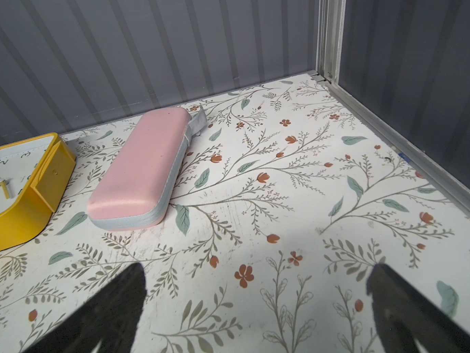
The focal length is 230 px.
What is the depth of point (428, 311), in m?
0.067
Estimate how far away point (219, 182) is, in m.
0.284
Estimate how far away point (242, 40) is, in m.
0.435
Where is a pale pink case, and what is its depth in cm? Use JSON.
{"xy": [130, 196], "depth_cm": 22.4}
